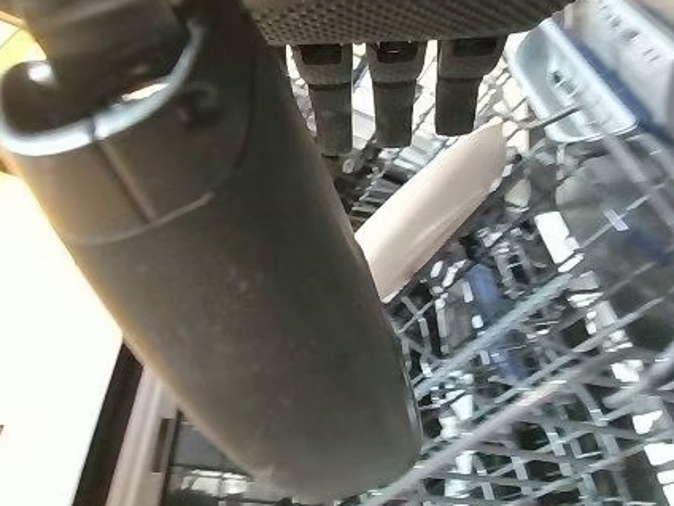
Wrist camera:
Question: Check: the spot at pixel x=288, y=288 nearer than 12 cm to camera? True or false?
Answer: true

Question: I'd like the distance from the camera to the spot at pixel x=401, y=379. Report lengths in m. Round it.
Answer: 0.08 m

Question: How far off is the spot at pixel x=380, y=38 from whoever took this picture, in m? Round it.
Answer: 0.08 m

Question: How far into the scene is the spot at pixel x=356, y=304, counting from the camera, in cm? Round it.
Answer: 7 cm

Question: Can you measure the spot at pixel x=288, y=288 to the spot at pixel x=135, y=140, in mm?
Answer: 25 mm

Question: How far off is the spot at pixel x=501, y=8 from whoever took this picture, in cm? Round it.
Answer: 7 cm

